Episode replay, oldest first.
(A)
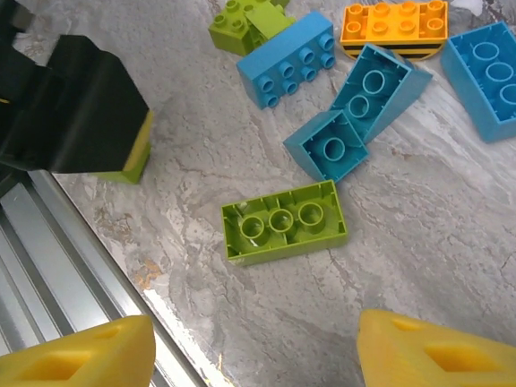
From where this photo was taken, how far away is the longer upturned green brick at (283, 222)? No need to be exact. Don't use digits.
nineteen centimetres

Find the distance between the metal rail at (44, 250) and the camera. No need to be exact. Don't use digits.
twenty-four centimetres

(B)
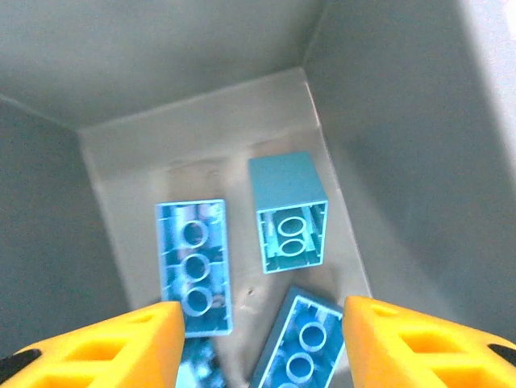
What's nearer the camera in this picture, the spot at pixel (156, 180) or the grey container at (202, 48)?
the grey container at (202, 48)

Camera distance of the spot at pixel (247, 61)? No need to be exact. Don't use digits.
fifteen centimetres

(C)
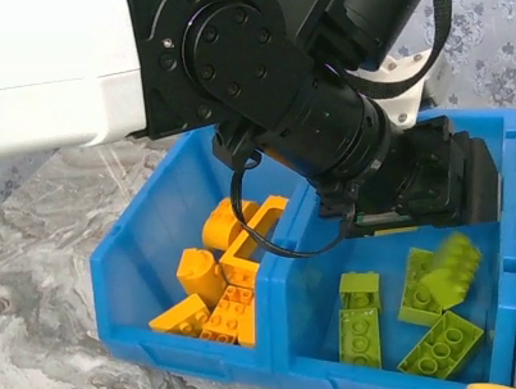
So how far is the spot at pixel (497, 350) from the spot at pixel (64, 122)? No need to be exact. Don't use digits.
twenty-five centimetres

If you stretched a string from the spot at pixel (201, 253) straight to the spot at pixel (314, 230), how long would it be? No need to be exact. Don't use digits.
thirteen centimetres

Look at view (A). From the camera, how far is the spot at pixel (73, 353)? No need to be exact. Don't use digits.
seven centimetres

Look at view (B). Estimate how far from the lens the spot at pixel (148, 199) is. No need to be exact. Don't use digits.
seventeen centimetres

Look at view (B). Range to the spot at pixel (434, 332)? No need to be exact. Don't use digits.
seven centimetres

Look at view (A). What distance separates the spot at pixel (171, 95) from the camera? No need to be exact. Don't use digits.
twenty-seven centimetres

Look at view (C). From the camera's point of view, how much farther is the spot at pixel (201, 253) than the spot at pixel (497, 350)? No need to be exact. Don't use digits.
nineteen centimetres

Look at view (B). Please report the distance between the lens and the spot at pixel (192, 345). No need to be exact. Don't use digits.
fifteen centimetres

